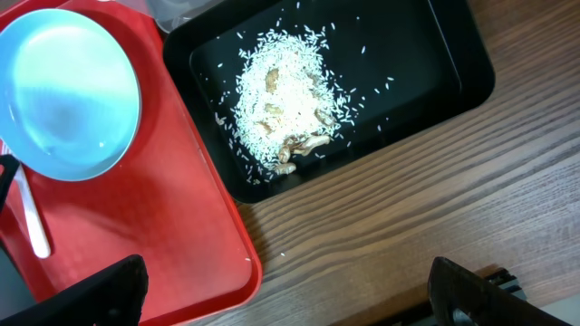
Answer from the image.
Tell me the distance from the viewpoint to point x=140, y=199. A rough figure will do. 35 cm, roughly.
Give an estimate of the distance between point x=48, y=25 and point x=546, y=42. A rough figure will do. My estimate is 51 cm.
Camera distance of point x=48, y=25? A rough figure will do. Close to 32 cm.
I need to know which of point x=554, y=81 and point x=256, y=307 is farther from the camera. Point x=256, y=307 is farther.
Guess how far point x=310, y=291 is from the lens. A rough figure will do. Maybe 35 cm.
